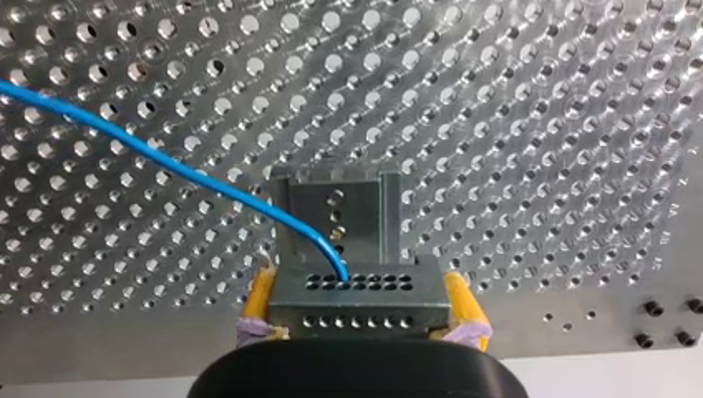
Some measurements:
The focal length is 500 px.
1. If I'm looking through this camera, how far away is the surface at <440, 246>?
Maybe 314 millimetres.
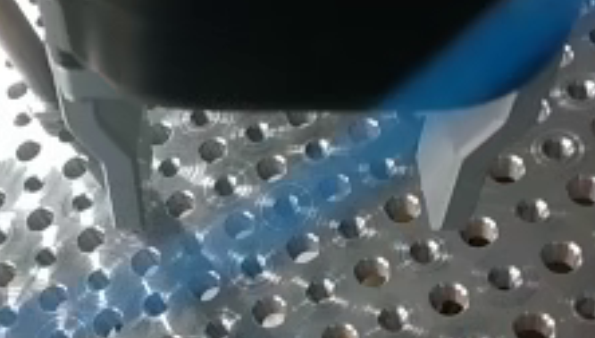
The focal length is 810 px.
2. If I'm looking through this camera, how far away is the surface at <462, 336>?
Maybe 197 millimetres.
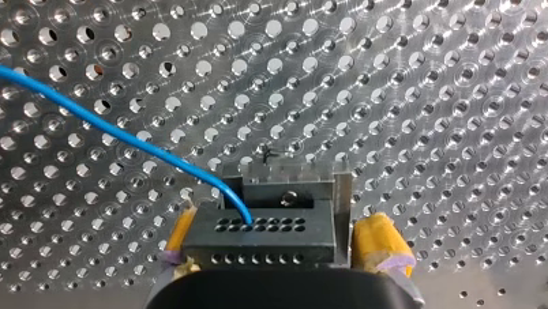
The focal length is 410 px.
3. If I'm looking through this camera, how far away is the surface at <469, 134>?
Maybe 252 millimetres.
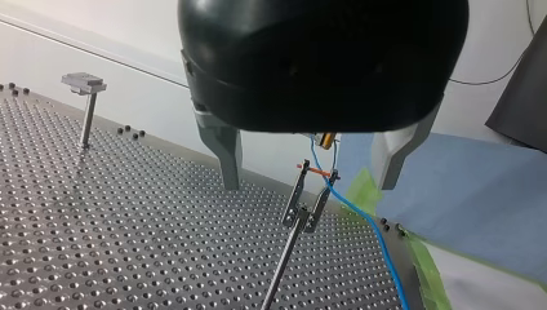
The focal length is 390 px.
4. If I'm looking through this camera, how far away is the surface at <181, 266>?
Maybe 424 millimetres.
